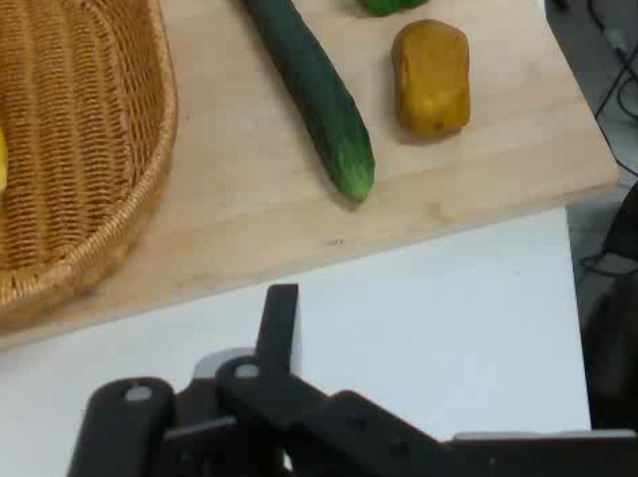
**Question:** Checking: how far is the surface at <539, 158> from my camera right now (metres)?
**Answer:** 0.583

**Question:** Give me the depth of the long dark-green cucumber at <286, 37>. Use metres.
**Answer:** 0.607

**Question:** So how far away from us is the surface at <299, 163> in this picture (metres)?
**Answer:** 0.594

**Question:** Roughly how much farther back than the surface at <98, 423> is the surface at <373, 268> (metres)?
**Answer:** 0.433

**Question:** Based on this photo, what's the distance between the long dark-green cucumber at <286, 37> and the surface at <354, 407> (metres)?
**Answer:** 0.518

